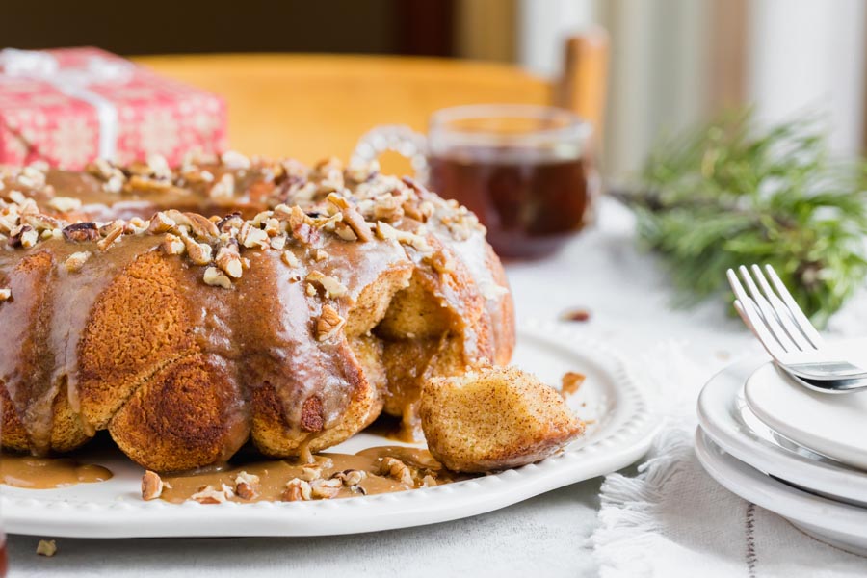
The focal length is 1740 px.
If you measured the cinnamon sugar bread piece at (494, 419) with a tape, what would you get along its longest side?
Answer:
Approximately 6.0 cm.
